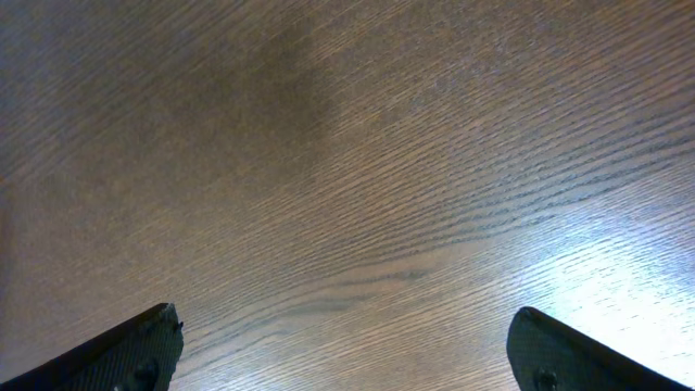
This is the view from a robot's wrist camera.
The spot at pixel column 245, row 22 from the spot at pixel column 74, row 106, distance? [m] Leave out the unit. -> 0.132
Tell which is farther away: the spot at pixel column 643, row 341 or the spot at pixel column 74, row 106. -> spot at pixel column 74, row 106
Depth reading at the spot at pixel column 140, row 127? [m] Leave out the unit. -> 0.224
How far does the spot at pixel column 245, row 22 lie from the point of view of this shot? [m] Leave out the unit. -> 0.202
In this picture, how far from the camera is the spot at pixel column 383, row 339? [m] Leave out the unit. -> 0.219
